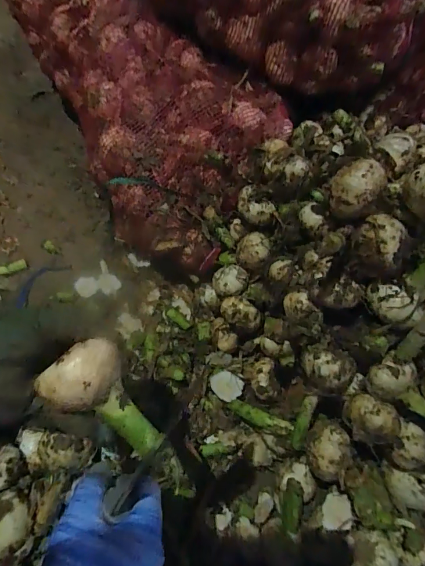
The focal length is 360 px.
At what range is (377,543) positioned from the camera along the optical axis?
15.37 inches

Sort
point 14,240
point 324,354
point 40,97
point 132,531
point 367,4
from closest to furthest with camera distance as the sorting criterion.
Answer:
point 132,531 < point 324,354 < point 367,4 < point 14,240 < point 40,97

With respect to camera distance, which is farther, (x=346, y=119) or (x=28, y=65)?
(x=28, y=65)

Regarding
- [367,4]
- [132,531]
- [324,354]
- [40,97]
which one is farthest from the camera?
[40,97]

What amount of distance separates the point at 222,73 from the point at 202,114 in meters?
0.087

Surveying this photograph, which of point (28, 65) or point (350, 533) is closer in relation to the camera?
point (350, 533)

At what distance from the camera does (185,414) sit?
49.9 centimetres

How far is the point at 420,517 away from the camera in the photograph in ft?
1.299

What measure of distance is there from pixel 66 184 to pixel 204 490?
22.88 inches

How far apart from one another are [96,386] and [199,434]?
265 mm

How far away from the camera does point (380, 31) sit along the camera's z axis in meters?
0.440

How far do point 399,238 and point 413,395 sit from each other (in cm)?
15.6

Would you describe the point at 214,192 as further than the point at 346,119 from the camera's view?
Yes

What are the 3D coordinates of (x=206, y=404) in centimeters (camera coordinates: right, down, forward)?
(-0.8, 17.0, 49.8)

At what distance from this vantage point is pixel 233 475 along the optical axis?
480 mm

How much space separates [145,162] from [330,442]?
42.6cm

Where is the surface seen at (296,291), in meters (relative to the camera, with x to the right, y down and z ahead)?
(0.099, 0.010, 0.417)

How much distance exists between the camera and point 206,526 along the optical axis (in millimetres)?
461

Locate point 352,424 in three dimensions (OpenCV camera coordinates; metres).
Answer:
(0.147, 0.150, 0.377)

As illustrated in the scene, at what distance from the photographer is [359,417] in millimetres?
363

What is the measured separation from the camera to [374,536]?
1.301 feet

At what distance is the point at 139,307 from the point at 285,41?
423mm

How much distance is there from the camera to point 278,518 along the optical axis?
0.451m
